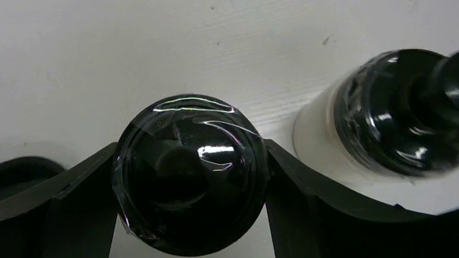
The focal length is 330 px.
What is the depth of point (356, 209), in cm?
7.0
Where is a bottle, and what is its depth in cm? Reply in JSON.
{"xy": [389, 122], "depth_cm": 13.2}
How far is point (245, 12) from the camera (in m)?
0.272
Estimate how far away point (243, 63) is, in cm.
26.2
